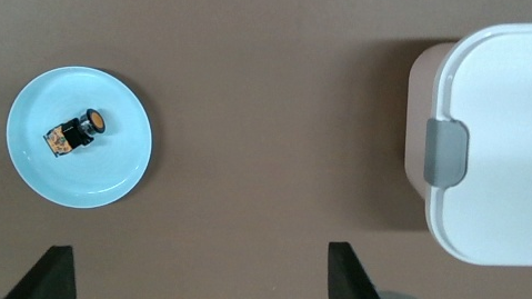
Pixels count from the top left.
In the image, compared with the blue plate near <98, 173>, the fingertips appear lower.
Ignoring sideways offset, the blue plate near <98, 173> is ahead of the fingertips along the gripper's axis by 40 centimeters.
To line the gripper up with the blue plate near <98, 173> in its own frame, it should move 17 centimeters left and 8 centimeters down.
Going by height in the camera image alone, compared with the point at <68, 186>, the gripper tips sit lower.
